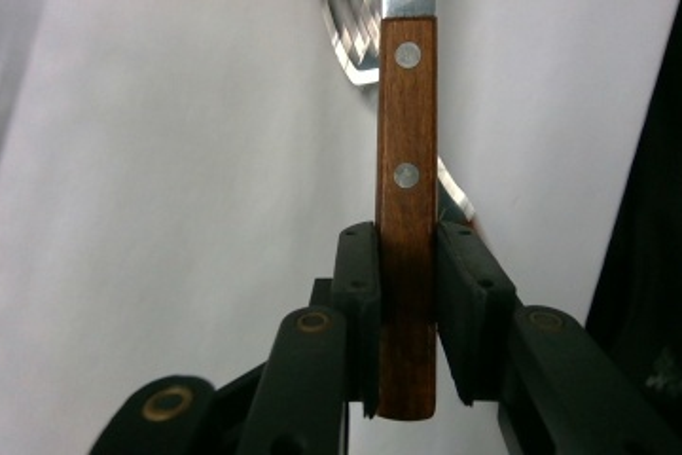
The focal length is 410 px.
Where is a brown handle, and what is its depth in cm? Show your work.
Location: (406, 124)
Opposite edges: (377, 218), (434, 218)
Size in pixels = 434 - 377 = 57 px
True size: about 1.2 cm
Distance from the camera = focal length * true size / size in pixels = 410 * 1.2 / 57 = 8.6 cm
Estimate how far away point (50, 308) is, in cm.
14.4
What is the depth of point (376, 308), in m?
0.069
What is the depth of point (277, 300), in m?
0.143
